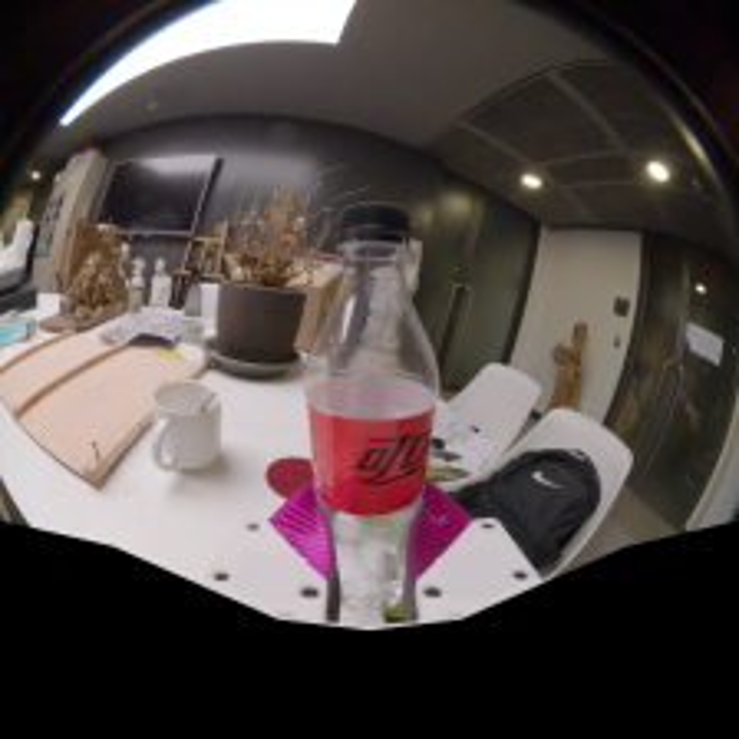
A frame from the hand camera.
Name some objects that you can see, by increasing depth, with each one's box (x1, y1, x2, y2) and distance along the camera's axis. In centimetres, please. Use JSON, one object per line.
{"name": "white mug", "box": [152, 379, 221, 472], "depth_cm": 25.6}
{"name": "red round object", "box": [267, 459, 313, 498], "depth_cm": 33.7}
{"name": "black backpack", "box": [452, 449, 600, 567], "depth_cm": 52.9}
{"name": "potted dried plant", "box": [218, 175, 350, 363], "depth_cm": 64.5}
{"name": "white chair", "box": [492, 409, 633, 581], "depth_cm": 71.0}
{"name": "white chair", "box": [435, 363, 541, 492], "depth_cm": 114.5}
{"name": "small wooden easel", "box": [172, 221, 228, 307], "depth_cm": 223.7}
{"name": "wooden statue", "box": [548, 323, 587, 412], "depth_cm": 252.1}

